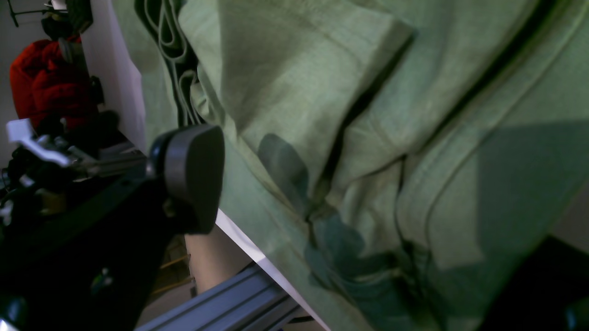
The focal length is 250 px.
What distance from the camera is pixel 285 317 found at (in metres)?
0.31

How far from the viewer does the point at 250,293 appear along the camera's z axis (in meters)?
0.30

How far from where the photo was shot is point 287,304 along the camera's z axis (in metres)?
0.31

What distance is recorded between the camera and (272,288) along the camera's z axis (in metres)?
0.30

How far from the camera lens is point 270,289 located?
0.999ft
